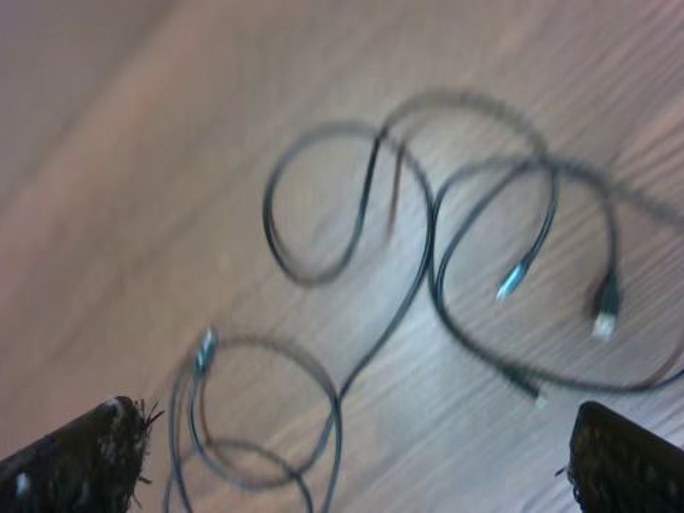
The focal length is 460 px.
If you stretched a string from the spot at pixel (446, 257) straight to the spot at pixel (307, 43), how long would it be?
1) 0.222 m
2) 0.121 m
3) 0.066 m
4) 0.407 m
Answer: 1
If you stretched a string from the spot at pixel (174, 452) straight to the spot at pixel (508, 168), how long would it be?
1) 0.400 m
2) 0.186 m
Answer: 1
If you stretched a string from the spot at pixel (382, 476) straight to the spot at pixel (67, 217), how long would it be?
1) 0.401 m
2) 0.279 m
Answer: 1
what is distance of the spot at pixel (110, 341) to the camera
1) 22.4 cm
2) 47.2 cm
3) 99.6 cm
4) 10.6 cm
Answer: 2
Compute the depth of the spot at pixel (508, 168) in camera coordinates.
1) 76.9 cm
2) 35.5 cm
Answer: 2
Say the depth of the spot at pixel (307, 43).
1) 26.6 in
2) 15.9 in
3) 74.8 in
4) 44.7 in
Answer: 2
